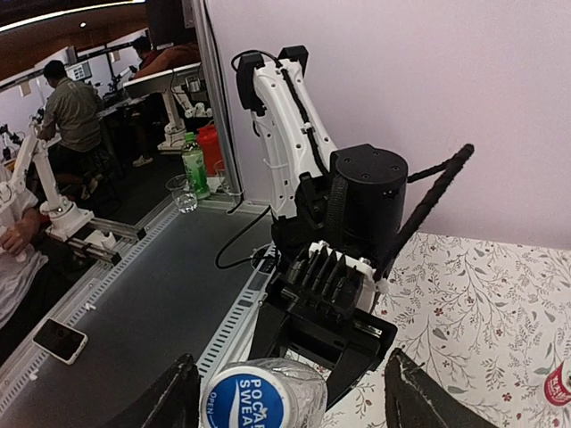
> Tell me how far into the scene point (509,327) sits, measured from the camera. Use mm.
426mm
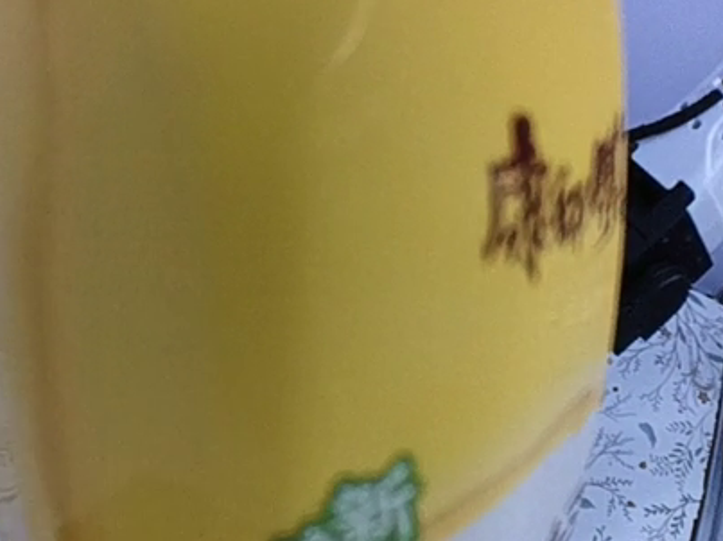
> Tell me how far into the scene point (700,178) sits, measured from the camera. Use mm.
270mm
